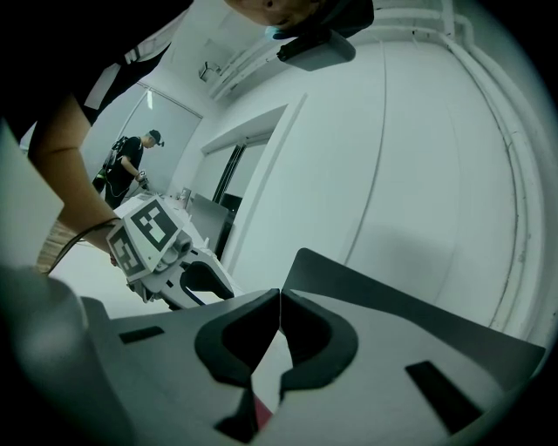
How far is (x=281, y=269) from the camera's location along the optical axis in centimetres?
51.5

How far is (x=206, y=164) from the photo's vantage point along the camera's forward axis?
2.013 metres

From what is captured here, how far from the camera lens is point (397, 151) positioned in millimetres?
348

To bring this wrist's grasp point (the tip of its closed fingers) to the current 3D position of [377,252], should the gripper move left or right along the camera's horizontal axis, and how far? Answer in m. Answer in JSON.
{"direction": "right", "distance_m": 0.296}

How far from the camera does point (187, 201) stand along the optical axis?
1.452 meters

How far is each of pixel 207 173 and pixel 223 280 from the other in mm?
2053

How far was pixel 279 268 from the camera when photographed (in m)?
0.520

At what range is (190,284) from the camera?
0.198m

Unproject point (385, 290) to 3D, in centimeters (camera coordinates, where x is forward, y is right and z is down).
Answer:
(19.8, 20.0, 13.3)

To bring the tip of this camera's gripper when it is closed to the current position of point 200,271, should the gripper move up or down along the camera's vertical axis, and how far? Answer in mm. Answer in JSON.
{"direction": "down", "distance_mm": 38}

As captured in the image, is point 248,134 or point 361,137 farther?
point 248,134

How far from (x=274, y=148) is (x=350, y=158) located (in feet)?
1.347

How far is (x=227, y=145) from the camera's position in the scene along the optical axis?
5.373 feet

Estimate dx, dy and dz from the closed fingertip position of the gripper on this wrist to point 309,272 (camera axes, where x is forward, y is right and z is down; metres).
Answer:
(0.200, 0.077, 0.071)

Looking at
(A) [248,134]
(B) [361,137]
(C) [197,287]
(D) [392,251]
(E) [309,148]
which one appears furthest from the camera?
(A) [248,134]

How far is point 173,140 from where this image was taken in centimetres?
182.6

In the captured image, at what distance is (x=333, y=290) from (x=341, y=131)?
2.021 ft

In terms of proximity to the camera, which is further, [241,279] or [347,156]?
[241,279]

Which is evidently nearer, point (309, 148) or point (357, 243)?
point (357, 243)

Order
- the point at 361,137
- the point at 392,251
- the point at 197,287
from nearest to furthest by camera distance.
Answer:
the point at 197,287 → the point at 392,251 → the point at 361,137

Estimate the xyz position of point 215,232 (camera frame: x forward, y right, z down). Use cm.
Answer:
(66.5, -34.9, 5.8)

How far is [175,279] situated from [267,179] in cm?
60.6

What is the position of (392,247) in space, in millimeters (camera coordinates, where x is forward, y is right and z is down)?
(321, 330, 78)

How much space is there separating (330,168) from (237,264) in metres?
0.630

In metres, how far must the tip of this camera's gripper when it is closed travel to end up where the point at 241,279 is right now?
0.600

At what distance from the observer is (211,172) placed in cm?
171.1

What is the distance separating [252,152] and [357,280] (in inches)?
54.36
